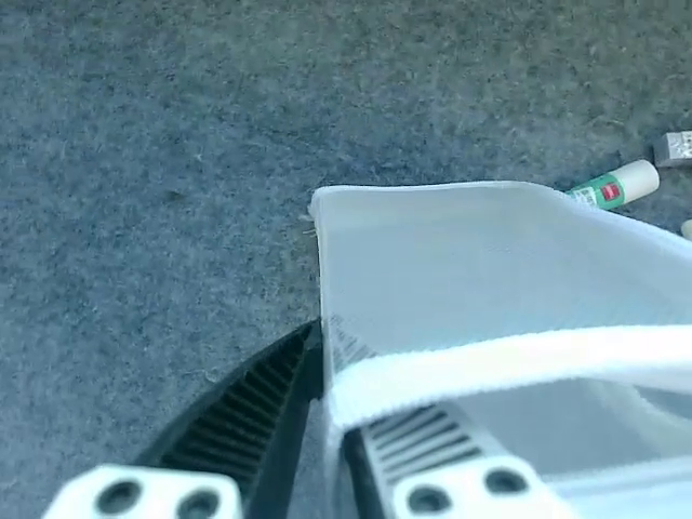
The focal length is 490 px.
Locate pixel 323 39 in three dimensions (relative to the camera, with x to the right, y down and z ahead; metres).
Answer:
(-0.014, -0.138, 0.306)

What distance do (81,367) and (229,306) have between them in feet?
0.31

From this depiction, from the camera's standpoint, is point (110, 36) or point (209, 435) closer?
point (209, 435)

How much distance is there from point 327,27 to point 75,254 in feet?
0.69

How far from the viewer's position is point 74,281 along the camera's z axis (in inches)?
11.62

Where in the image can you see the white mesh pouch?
[465, 281]

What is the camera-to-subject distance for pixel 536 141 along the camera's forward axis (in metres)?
0.29

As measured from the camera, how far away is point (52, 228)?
0.985 feet

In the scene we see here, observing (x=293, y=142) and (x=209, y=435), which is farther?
(x=293, y=142)

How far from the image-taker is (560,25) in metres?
0.30

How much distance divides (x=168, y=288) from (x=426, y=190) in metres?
0.16

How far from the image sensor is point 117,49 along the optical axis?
314 millimetres

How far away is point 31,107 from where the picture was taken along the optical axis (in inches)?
12.27

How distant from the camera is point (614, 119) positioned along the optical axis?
28.8 centimetres

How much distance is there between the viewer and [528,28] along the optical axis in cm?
29.8

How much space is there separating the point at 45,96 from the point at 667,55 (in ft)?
1.26

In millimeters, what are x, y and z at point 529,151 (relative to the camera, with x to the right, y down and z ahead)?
(108, -64, 288)
